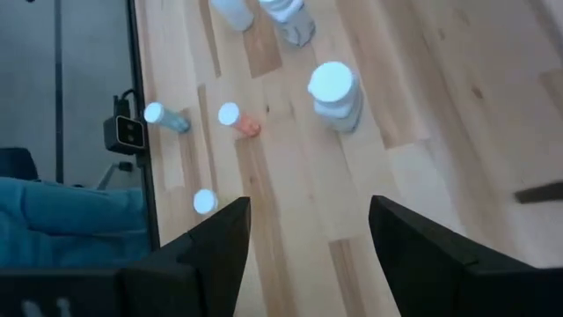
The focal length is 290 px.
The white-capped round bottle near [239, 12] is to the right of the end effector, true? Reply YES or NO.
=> NO
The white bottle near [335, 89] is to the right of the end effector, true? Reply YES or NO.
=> YES
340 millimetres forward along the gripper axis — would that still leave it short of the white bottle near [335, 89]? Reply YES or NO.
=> NO
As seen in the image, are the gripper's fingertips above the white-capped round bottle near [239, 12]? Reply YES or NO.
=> NO.
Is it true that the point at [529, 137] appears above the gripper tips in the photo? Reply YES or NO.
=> YES.
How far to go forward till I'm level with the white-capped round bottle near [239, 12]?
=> 32.7 centimetres more.
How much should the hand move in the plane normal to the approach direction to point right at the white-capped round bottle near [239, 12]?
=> Move the gripper 7.1 centimetres to the left and 10.8 centimetres up.
